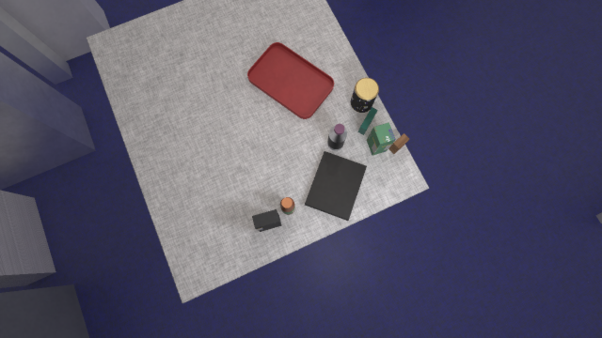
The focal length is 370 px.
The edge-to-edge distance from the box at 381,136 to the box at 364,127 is 18 mm.
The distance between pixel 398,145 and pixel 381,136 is 89 mm.
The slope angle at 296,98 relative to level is 0°.
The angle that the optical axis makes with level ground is 76°.
